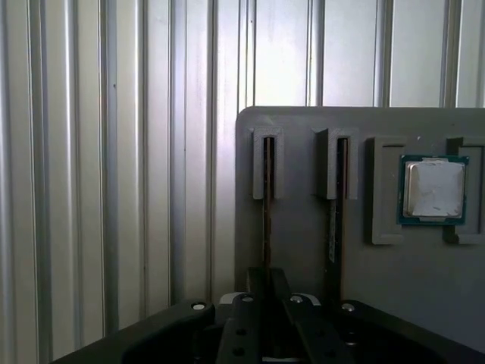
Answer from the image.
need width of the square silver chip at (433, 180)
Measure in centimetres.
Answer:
3.3 centimetres
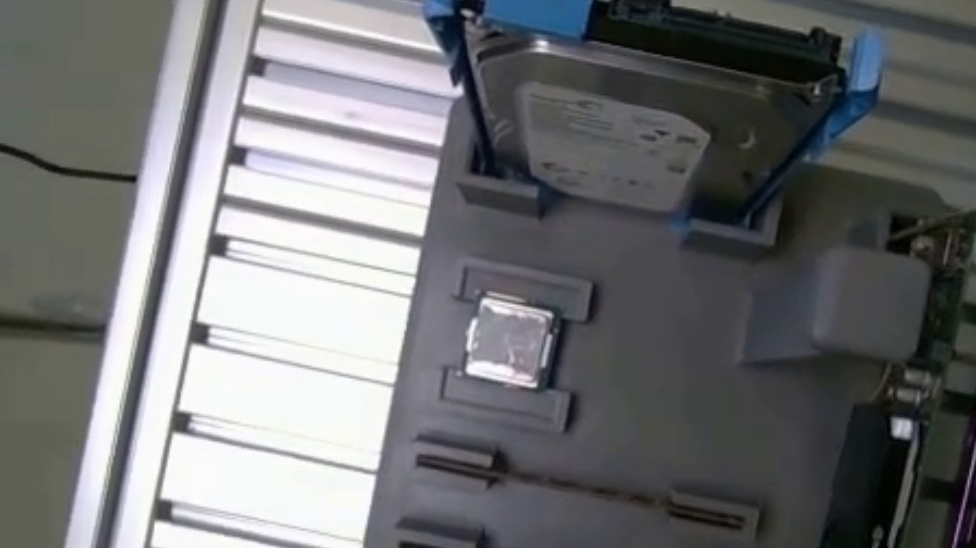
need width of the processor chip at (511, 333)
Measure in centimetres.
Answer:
3.5 centimetres
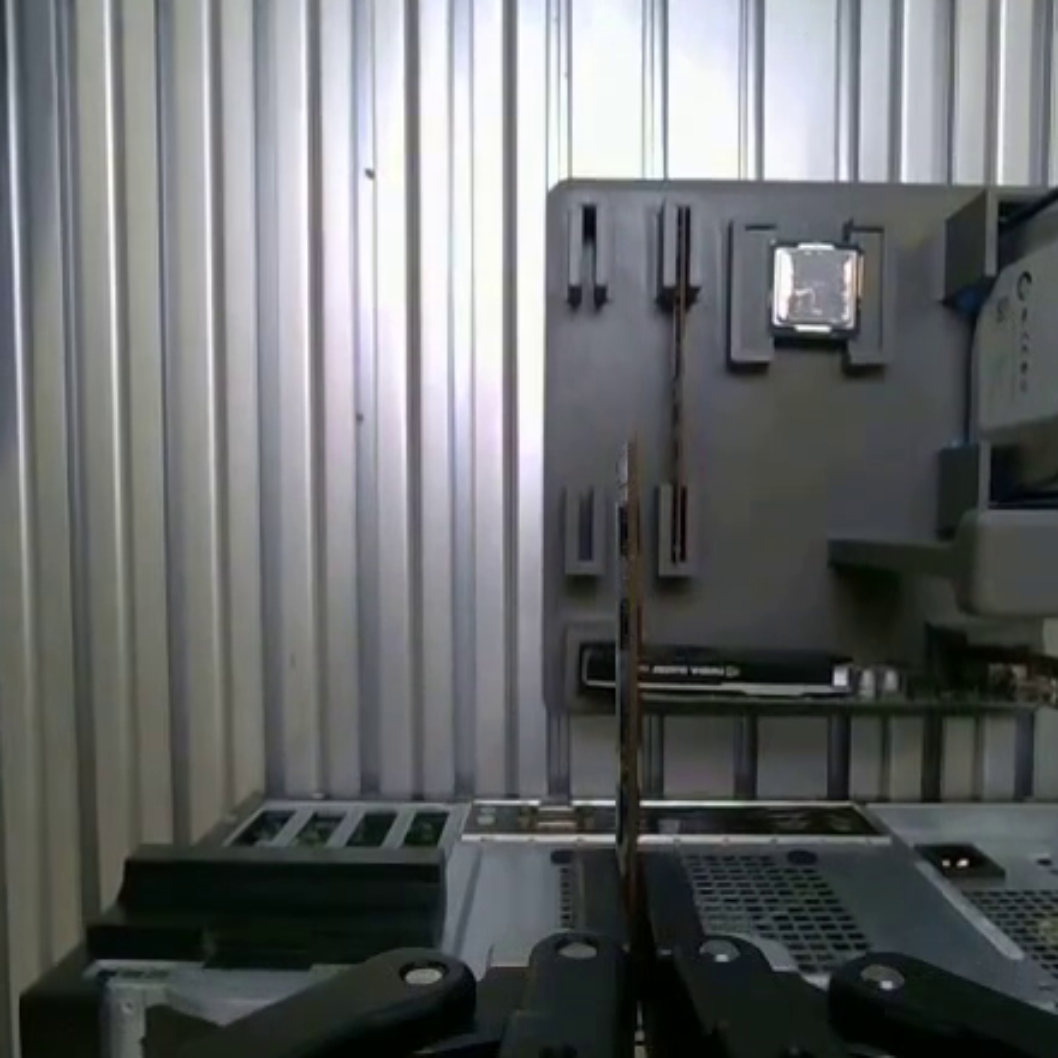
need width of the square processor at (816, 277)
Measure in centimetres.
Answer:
3.4 centimetres
